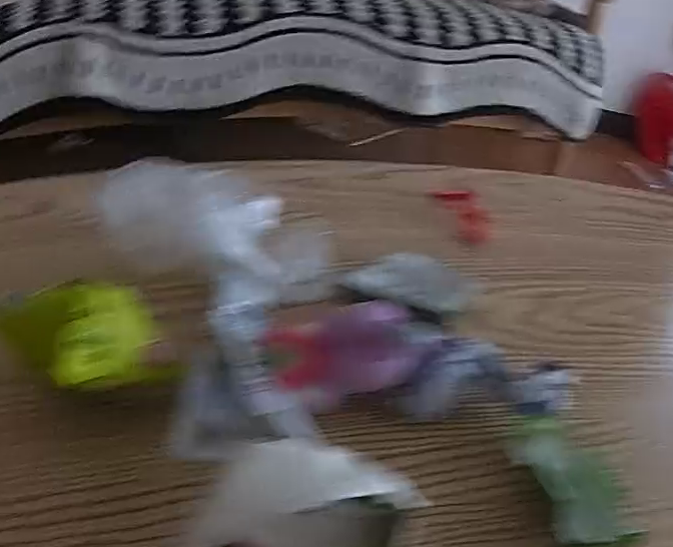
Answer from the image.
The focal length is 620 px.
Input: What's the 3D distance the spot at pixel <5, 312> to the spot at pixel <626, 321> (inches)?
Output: roughly 15.2 inches
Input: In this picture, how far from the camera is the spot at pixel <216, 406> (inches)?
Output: roughly 10.8 inches
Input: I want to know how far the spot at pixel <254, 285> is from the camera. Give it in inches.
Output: roughly 13.0 inches
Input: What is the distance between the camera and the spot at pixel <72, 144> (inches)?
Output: roughly 58.5 inches
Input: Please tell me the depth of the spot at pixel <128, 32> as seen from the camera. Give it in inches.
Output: roughly 35.8 inches
